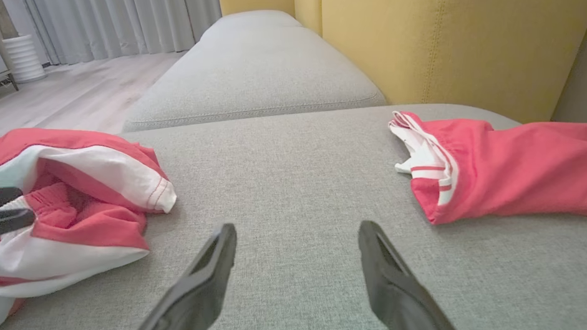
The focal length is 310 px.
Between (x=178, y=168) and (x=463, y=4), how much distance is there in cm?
52.2

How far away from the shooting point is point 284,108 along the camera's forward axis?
62.7 cm

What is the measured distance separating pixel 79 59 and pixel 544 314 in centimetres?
433.1

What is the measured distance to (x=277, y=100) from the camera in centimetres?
63.5

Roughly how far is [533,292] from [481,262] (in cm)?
3.2

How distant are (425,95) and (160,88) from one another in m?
0.57

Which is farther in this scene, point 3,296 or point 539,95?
point 539,95

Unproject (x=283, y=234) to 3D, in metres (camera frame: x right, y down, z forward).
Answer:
(-0.007, 0.051, 0.220)

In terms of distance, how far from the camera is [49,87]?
2.56m

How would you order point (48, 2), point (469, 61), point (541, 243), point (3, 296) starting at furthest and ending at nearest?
1. point (48, 2)
2. point (469, 61)
3. point (541, 243)
4. point (3, 296)

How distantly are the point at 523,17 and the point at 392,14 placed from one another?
0.24m

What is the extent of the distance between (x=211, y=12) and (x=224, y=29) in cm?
204.6

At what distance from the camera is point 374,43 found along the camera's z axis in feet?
2.67

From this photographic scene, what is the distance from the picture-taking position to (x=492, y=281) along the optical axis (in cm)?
18.2

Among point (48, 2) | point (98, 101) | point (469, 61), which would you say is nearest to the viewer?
point (469, 61)

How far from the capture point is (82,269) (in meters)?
0.18

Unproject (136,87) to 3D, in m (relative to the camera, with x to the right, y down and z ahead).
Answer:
(-1.123, -0.553, 2.289)

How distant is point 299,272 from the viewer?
191 millimetres

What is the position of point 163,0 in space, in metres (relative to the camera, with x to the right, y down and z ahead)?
(-1.336, -1.675, 3.366)

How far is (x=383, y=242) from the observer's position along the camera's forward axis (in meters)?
0.09

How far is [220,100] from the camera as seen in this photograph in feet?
2.10

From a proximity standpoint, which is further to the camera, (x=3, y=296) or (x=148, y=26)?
(x=148, y=26)

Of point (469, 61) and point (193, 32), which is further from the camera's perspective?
point (193, 32)
